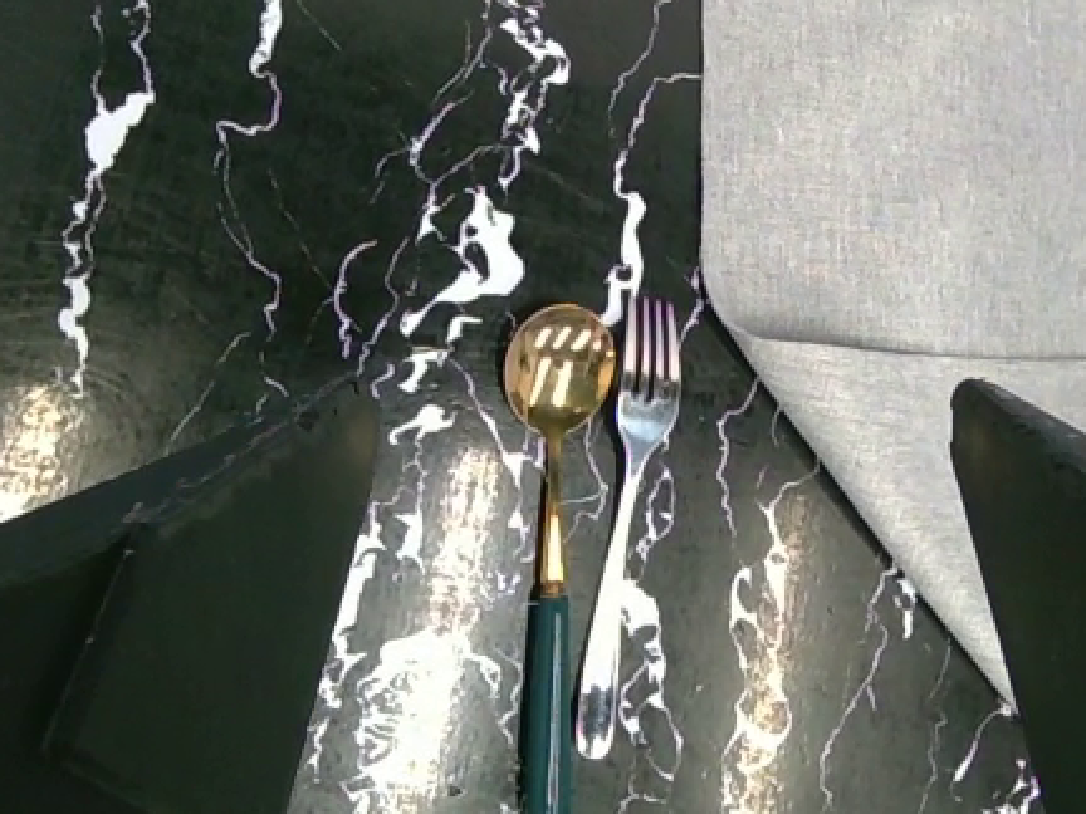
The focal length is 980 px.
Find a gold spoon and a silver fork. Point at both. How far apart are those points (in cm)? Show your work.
Gold spoon: at (564, 355), depth ≈ 34.0 cm
Silver fork: at (647, 393), depth ≈ 36.6 cm
Gap across the image ≈ 3.2 cm
Depth gap = 36.6 - 34.0 = 2.6 cm
Straight-line distance = √(gap across the image² + depth gap²) = √(3.2² + 2.6²) = 4.1 cm
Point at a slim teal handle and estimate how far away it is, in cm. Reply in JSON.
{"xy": [546, 689], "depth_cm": 34.1}
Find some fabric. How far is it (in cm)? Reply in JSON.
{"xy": [1021, 134], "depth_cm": 46.6}
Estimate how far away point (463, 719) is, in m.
0.335
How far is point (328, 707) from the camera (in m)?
0.317
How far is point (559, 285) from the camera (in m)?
0.363
